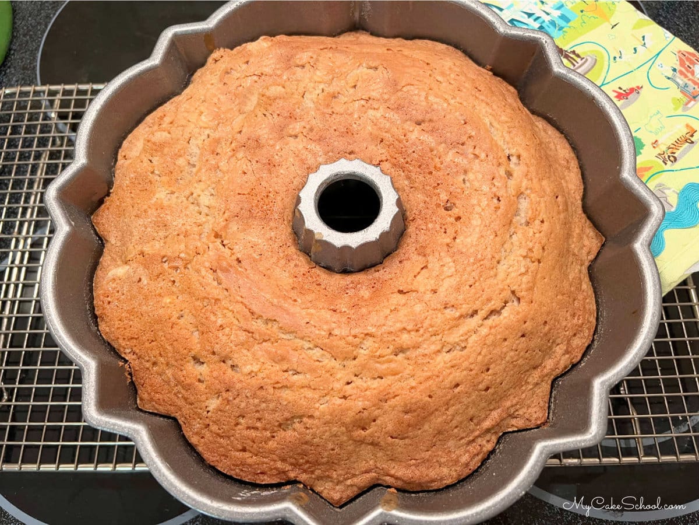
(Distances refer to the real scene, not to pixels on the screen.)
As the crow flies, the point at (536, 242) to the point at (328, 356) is 4 inches.
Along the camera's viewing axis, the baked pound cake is 12 inches out.
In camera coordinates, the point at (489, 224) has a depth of 12 inches.
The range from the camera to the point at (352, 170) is 12 inches.
